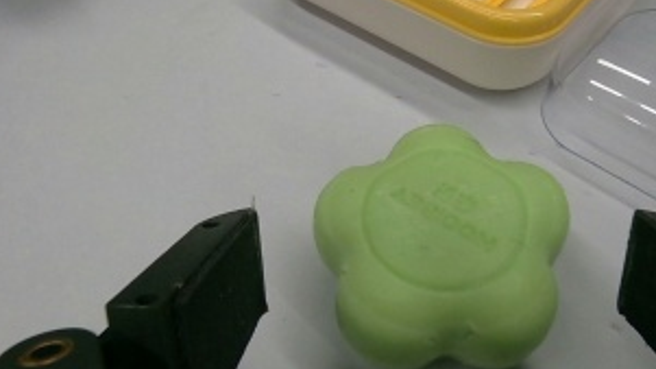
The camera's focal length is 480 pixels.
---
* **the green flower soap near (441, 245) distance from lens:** 10.5 cm
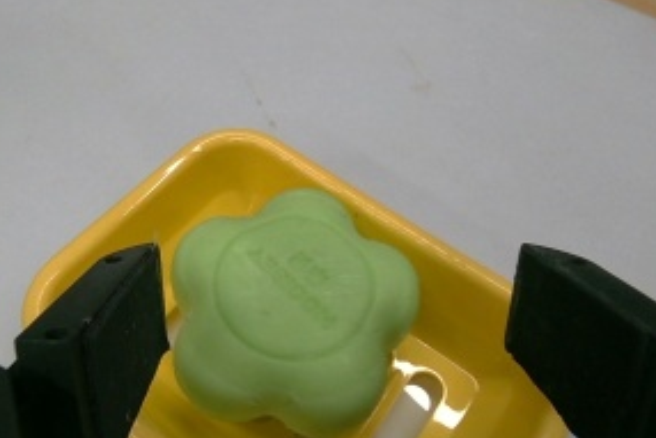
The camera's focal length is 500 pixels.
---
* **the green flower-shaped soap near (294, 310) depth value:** 11.6 cm
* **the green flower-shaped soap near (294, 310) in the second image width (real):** 5.7 cm
